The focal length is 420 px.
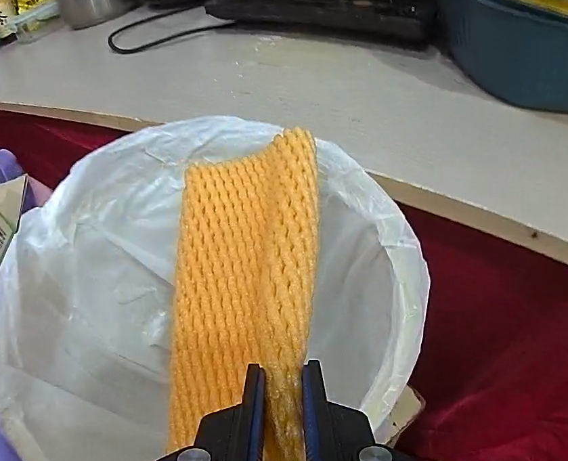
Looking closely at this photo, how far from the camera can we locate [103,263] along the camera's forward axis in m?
0.29

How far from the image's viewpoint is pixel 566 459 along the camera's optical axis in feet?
1.23

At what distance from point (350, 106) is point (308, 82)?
0.06 m

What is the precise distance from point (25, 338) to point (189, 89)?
0.880 feet

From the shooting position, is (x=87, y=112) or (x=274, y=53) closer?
(x=87, y=112)

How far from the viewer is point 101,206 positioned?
0.916ft

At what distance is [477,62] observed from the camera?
1.053 feet

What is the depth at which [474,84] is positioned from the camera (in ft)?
1.13

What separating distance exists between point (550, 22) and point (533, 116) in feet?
0.30

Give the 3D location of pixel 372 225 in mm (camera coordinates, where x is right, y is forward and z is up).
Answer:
(50, 237, 3)

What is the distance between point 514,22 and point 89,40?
637 mm

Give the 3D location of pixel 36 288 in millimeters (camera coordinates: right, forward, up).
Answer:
(-161, 238, -34)

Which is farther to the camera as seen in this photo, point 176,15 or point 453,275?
point 176,15

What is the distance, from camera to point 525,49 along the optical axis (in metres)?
0.27

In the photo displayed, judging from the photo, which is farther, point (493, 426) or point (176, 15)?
point (176, 15)

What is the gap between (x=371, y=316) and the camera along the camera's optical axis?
0.834 ft

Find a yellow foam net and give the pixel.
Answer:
[245, 280]

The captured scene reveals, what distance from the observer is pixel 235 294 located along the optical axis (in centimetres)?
14.9
